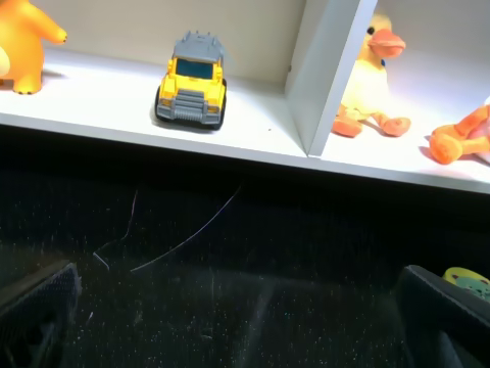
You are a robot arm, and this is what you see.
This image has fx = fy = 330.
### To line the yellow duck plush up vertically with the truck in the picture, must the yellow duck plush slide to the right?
no

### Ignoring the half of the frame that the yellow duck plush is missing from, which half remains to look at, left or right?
right

